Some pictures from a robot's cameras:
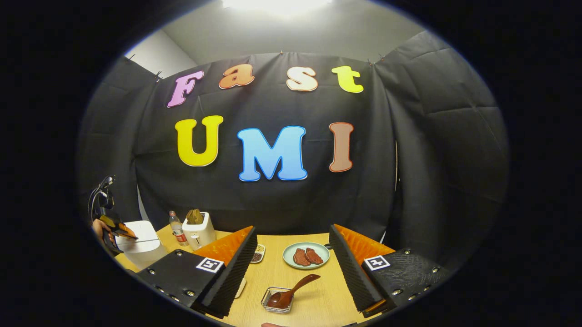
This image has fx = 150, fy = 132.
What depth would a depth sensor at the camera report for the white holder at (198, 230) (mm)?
459

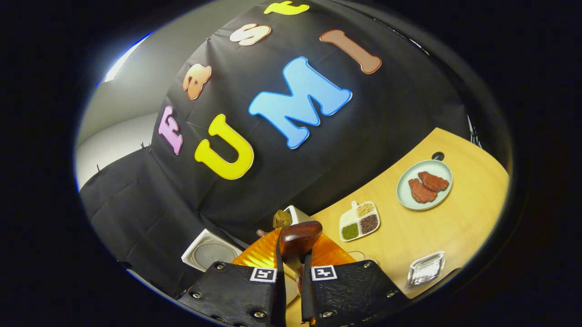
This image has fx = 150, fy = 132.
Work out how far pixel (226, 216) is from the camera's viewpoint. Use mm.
758

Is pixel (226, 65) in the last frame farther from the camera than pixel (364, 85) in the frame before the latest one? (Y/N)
N.

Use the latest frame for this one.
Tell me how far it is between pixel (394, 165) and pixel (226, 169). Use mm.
756

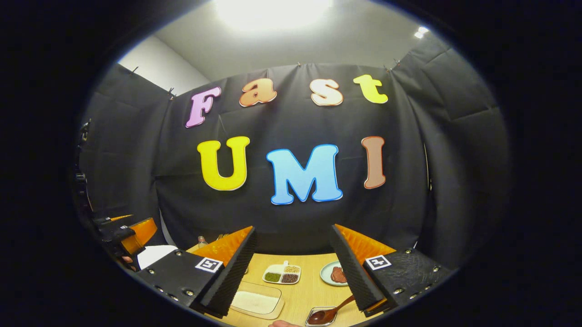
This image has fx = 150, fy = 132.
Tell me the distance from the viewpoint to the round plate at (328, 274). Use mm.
426

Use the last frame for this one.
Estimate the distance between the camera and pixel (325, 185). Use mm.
680

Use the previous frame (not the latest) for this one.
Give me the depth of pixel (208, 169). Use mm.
703

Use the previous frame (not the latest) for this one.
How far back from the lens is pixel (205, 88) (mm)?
533

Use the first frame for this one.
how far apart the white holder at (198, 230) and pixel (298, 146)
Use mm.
653

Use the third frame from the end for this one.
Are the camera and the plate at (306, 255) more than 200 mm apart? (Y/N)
Y.

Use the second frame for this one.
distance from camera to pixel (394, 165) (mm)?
478

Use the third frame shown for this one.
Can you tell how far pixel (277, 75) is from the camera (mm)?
785

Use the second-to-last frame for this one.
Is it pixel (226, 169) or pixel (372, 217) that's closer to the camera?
pixel (372, 217)

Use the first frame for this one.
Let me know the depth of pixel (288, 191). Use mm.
732

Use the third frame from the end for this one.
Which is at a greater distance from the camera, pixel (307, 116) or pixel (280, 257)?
pixel (307, 116)

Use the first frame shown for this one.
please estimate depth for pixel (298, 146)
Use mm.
730

